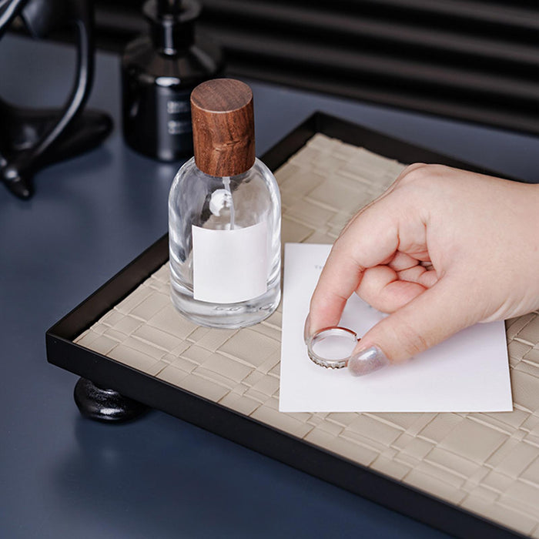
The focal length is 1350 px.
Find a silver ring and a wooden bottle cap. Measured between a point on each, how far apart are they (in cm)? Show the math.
Silver ring: pixel (325, 336), depth ≈ 57.8 cm
Wooden bottle cap: pixel (223, 127), depth ≈ 53.6 cm
Difference across the image ≈ 9.5 cm
Depth difference = 57.8 - 53.6 = 4.2 cm
Total distance = √(difference across the image² + depth difference²) = √(9.5² + 4.2²) = 10.4 cm
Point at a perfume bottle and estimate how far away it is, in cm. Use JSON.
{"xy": [224, 215], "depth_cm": 57.5}
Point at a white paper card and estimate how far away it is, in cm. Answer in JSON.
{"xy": [387, 386], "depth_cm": 55.6}
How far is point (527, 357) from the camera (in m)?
0.576
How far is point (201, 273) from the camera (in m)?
0.570
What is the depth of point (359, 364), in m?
0.546
